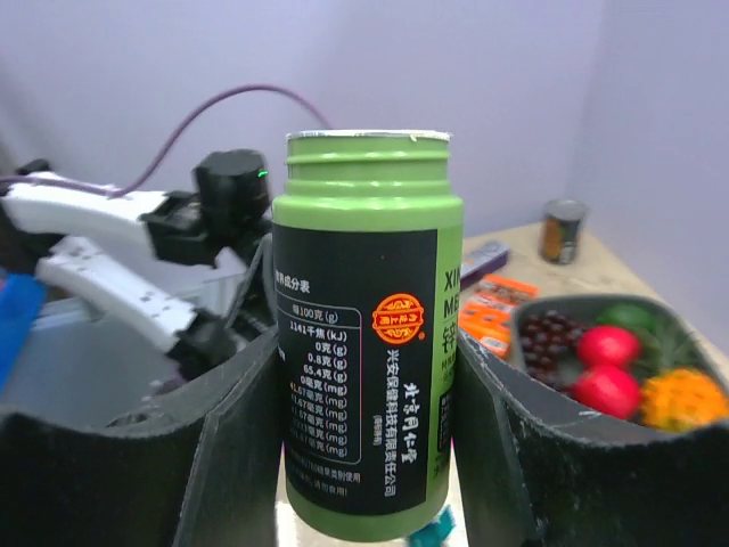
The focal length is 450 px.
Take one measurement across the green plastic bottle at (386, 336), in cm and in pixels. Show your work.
Actual span ≈ 4.4 cm
Edge pixels: (279, 336), (456, 336)
Span in pixels = 456 - 279 = 177 px
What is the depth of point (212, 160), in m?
0.44
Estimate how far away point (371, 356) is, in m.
0.10
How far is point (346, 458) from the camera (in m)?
0.11
